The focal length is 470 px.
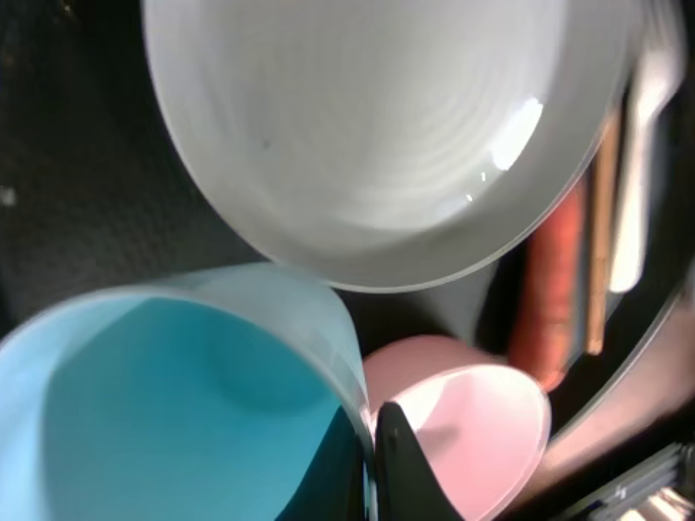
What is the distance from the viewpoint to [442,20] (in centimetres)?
18.0

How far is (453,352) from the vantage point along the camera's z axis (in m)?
0.226

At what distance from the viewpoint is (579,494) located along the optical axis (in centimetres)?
37.2

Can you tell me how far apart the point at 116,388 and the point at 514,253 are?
194 mm

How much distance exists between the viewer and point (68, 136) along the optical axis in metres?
0.159

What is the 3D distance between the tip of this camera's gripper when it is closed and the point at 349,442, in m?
0.020

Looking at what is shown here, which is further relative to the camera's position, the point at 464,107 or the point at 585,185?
the point at 585,185

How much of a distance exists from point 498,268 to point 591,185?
6.5 centimetres

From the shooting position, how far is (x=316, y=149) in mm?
187

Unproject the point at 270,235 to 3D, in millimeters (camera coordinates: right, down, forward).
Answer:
(-29, -10, 181)

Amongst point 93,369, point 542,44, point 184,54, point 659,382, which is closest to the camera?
point 93,369

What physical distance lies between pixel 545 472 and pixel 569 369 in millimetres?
104

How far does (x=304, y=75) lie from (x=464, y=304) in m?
0.141

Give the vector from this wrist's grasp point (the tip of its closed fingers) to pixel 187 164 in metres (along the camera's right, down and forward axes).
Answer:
(-0.056, -0.065, 0.060)

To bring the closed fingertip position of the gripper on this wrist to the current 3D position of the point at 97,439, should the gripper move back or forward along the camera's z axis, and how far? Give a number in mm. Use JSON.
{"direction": "forward", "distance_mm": 19}

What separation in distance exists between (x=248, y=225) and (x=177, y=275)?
1.42 inches

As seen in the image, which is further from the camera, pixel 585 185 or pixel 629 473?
pixel 629 473

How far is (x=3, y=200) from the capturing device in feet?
0.526

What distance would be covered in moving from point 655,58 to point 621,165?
0.053 meters

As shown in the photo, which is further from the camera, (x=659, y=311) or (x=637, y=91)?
(x=659, y=311)

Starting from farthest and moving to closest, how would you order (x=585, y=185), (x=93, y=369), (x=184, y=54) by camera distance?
(x=585, y=185) → (x=184, y=54) → (x=93, y=369)

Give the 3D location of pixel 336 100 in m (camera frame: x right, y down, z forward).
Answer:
(-0.004, -0.061, 0.181)

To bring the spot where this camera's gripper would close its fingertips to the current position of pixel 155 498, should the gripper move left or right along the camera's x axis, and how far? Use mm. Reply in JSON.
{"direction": "left", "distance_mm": 53}

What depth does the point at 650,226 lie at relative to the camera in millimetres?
270

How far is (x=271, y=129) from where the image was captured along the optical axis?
17.8 centimetres

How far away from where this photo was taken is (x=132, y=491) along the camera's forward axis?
11.7 centimetres

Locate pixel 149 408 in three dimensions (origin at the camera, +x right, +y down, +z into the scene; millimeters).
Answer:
(-53, 40, 130)
